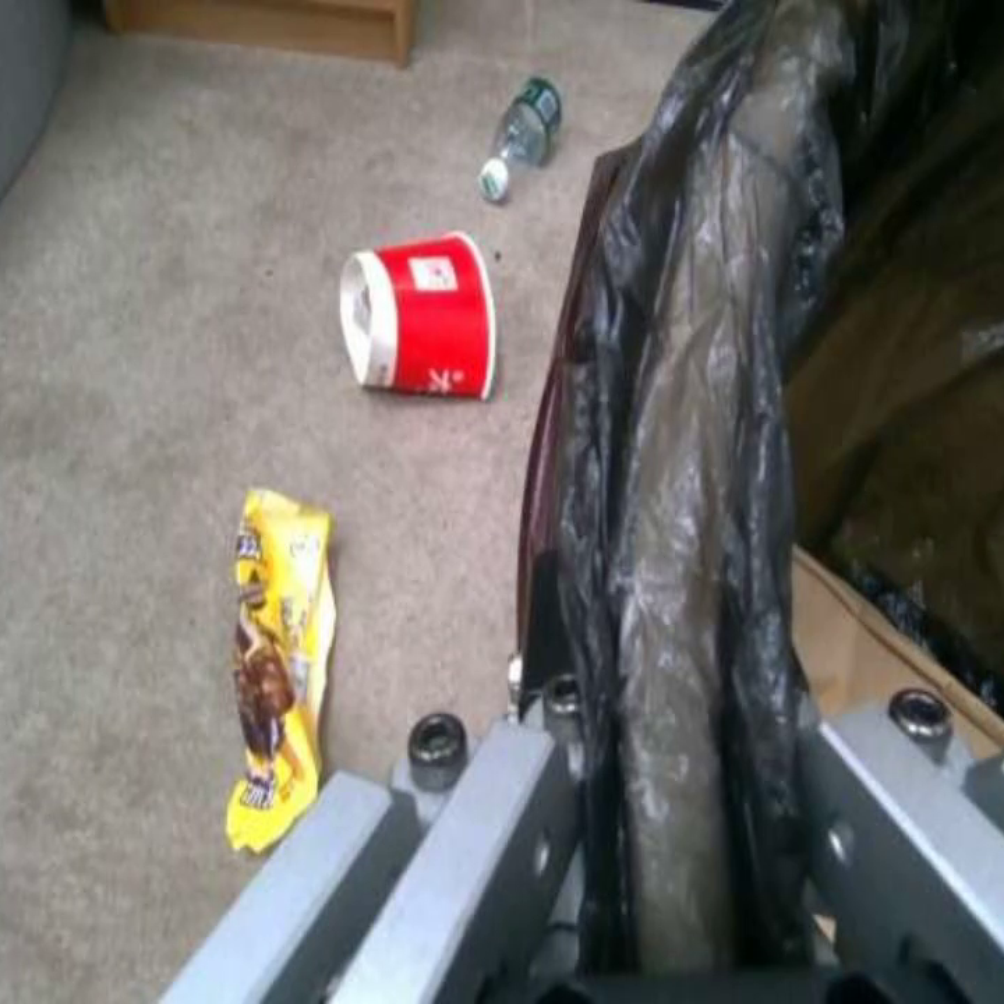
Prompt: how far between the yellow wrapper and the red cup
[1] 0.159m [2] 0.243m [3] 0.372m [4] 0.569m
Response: [2] 0.243m

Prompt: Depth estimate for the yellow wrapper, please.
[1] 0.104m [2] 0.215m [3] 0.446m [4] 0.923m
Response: [3] 0.446m

